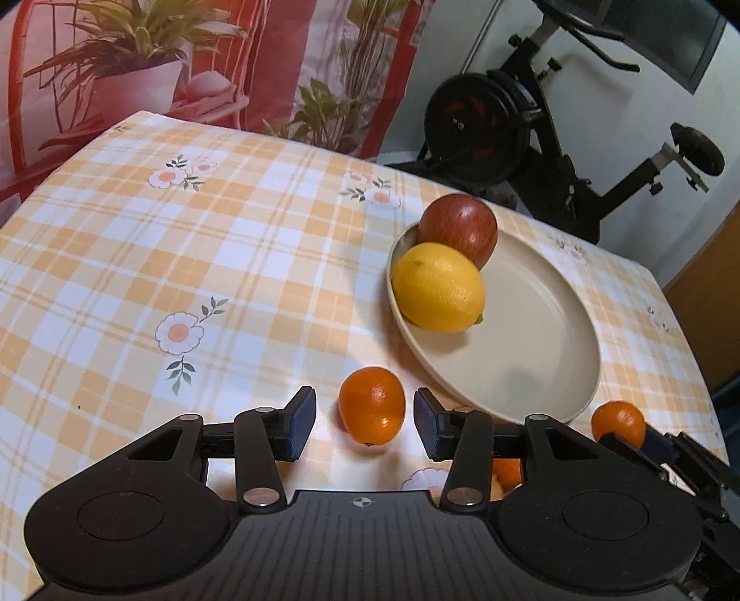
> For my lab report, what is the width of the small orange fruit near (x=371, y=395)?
To fit around the small orange fruit near (x=371, y=395), the fingers should spread 3.4 centimetres.
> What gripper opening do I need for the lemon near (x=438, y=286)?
A grasp on the lemon near (x=438, y=286) requires a jaw opening of about 5.6 centimetres.
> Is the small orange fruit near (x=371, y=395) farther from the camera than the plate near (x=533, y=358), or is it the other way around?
Of the small orange fruit near (x=371, y=395) and the plate near (x=533, y=358), the one farther from the camera is the plate.
